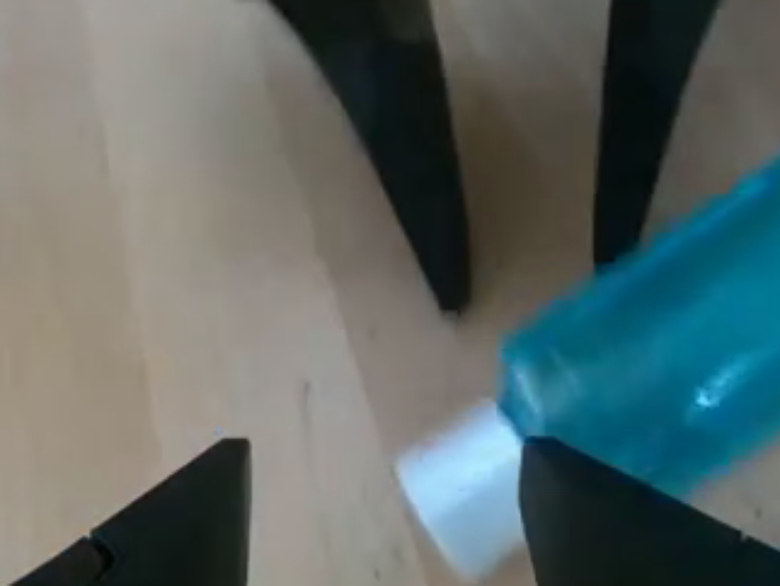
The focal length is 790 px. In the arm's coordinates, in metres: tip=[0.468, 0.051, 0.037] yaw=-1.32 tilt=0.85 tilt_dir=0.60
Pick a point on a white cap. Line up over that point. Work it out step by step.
White cap: at (461, 490)
Spot straight below the gripper: (425, 501)
Offset right in the image ≈ 0.006 m
Offset up in the image ≈ 0.002 m
Image right, in the arm's axes = (cos(yaw), sin(yaw)) = (cos(-1.32), sin(-1.32)) = (0.248, -0.969)
Image up, in the arm's axes = (-sin(yaw), cos(yaw)) = (0.969, 0.248)
Move = offset right × image right + offset up × image up = 0.006 × (0.248, -0.969) + 0.002 × (0.969, 0.248) = (0.003, -0.005) m
New position = tip + move = (0.468, 0.051) + (0.003, -0.005) = (0.471, 0.046) m
Length of the move = √(0.003² + (-0.005)²) = 0.006 m
Lined up to begin with (within 0.02 m)? 0.006 < 0.02, so yes
